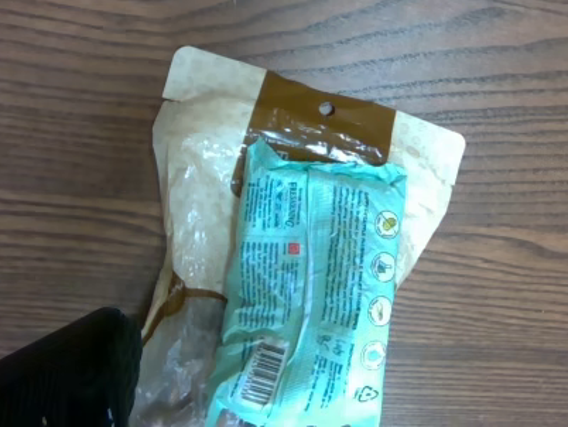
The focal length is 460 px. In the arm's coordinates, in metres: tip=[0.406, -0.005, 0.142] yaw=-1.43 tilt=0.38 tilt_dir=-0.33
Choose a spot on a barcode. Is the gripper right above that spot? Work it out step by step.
Barcode: at (264, 365)
Spot straight below the gripper: (307, 221)
Error right in the picture ≈ -0.020 m
Error up in the picture ≈ -0.062 m
Picture right, in the arm's axes = (cos(yaw), sin(yaw)) = (cos(-1.43), sin(-1.43)) = (0.140, -0.990)
Picture up, in the arm's axes = (-sin(yaw), cos(yaw)) = (0.990, 0.140)
Move = error right × picture right + error up × picture up = -0.020 × (0.140, -0.990) + (-0.062) × (0.990, 0.140) = (-0.064, 0.011) m
New position = tip + move = (0.406, -0.005) + (-0.064, 0.011) = (0.342, 0.006) m
Length of the move = √((-0.064)² + 0.011²) = 0.065 m
Lined up (within 0.02 m)? 0.065 ≥ 0.02, so no
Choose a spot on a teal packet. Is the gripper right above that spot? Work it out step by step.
Teal packet: at (297, 376)
Spot straight below the gripper: (307, 221)
Error right in the picture ≈ -0.006 m
Error up in the picture ≈ -0.067 m
Picture right, in the arm's axes = (cos(yaw), sin(yaw)) = (cos(-1.43), sin(-1.43)) = (0.140, -0.990)
Picture up, in the arm's axes = (-sin(yaw), cos(yaw)) = (0.990, 0.140)
Move = error right × picture right + error up × picture up = -0.006 × (0.140, -0.990) + (-0.067) × (0.990, 0.140) = (-0.067, -0.003) m
New position = tip + move = (0.406, -0.005) + (-0.067, -0.003) = (0.339, -0.008) m
Length of the move = √((-0.067)² + (-0.003)²) = 0.067 m
Lined up (within 0.02 m)? 0.067 ≥ 0.02, so no
